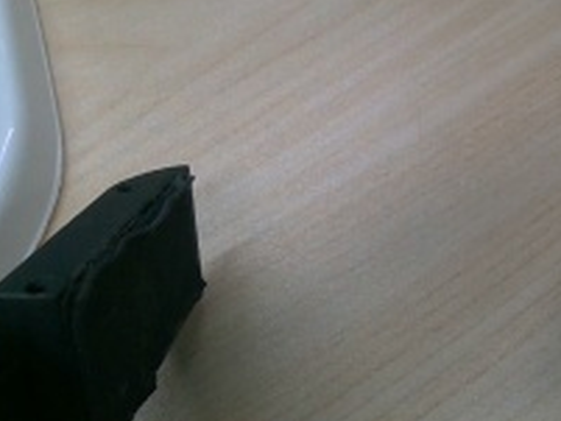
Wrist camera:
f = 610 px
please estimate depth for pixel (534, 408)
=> The depth is 95 mm.
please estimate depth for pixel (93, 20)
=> The depth is 142 mm.
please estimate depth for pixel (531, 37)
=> The depth is 123 mm.
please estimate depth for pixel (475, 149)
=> The depth is 115 mm.
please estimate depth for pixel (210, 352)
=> The depth is 108 mm.
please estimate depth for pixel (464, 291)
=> The depth is 104 mm.
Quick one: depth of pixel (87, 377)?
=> The camera is 67 mm from pixel (87, 377).
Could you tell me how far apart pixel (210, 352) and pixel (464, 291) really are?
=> My estimate is 45 mm.
